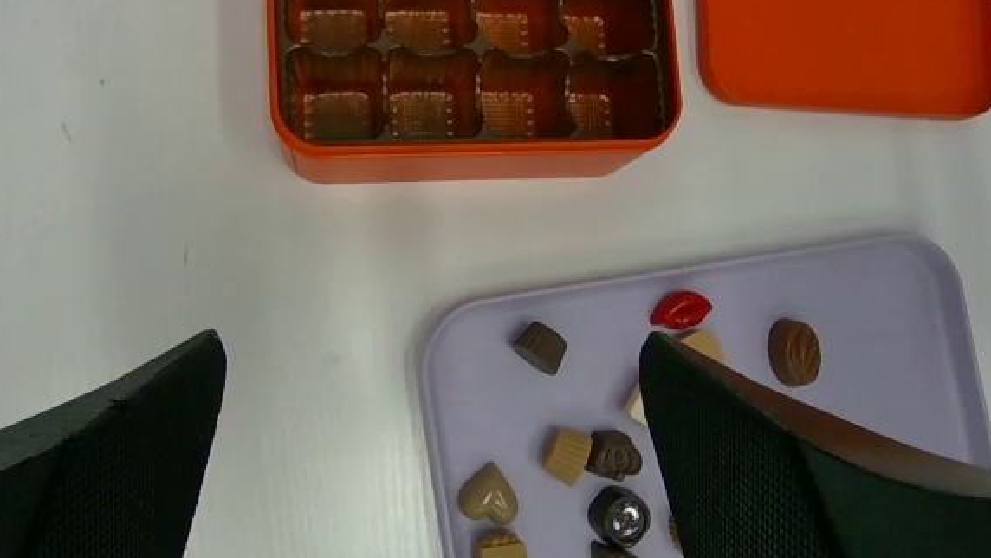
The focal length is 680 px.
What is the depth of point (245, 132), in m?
0.335
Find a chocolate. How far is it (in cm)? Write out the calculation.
Location: (794, 342)
Edges: (794, 321), (794, 385)
Apparent size = 385 - 321 = 64 px
True size ≈ 3.4 cm
Distance = focal length * true size / apparent size = 680 * 3.4 / 64 = 36.1 cm
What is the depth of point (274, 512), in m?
0.322
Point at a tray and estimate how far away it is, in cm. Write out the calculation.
Location: (470, 7)
Edges: (269, 17), (671, 8)
Apparent size = sqrt((671 - 269)^2 + (17 - 8)^2) = 402 px
True size ≈ 18.3 cm
Distance = focal length * true size / apparent size = 680 * 18.3 / 402 = 31.0 cm
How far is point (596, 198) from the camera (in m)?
0.361
